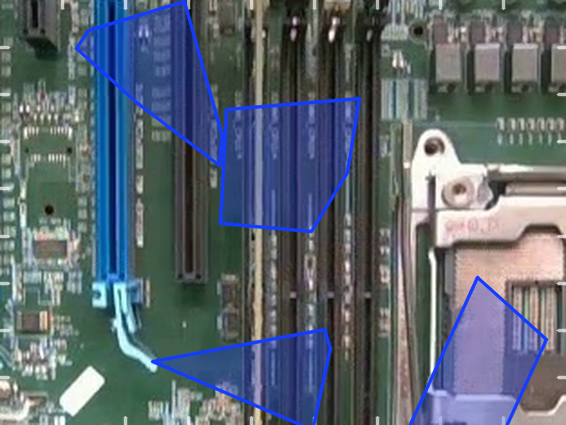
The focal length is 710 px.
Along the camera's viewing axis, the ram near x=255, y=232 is 7.9 in out.
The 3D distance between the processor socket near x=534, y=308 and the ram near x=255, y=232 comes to 3.2 in.
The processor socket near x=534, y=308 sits 8.0 in from the camera.
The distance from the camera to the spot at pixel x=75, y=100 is 7.9 in.
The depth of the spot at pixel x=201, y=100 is 7.9 in.
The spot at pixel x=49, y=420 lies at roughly 7.7 in from the camera.
